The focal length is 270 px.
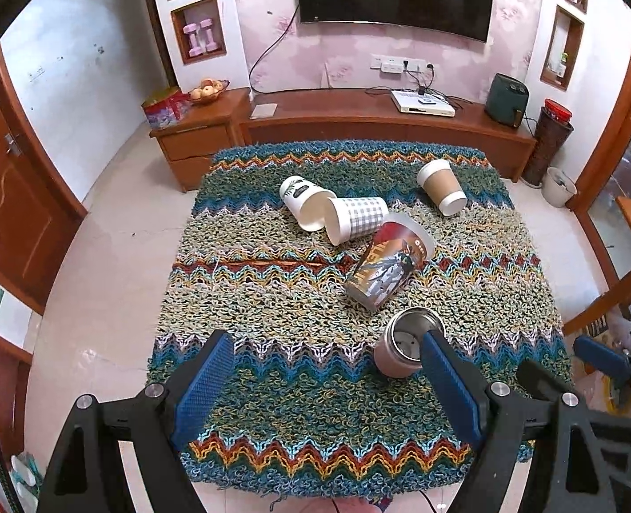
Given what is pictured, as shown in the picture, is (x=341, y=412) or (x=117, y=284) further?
(x=117, y=284)

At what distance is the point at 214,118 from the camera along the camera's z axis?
112.2cm

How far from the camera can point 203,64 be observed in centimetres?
118.5

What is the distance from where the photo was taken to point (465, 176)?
0.502 m

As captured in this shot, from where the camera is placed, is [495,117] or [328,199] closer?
[328,199]

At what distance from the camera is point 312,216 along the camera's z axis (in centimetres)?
42.0

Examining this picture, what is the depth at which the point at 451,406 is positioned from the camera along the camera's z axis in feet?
0.247

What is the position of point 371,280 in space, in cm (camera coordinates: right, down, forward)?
(6.7, 2.9, 32.1)

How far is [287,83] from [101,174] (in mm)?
1681

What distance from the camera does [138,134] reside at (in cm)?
205.7

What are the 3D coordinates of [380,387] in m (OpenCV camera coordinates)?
(0.079, 0.161, 0.303)

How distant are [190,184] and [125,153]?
1205 millimetres

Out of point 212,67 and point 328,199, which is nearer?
point 328,199

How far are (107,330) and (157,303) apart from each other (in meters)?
0.354

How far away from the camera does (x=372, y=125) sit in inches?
48.99

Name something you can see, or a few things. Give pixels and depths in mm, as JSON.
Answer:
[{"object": "white cup", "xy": [302, 201], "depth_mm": 392}, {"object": "checked cup", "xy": [353, 218], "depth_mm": 376}, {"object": "brown paper cup", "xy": [441, 185], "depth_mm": 415}, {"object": "low cabinet", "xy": [368, 114], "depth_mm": 1230}, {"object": "zigzag knitted cloth", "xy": [278, 302], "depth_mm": 377}, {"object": "printed cup", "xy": [385, 270], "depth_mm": 323}]

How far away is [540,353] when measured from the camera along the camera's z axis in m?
0.290

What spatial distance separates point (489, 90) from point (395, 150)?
134.7 cm
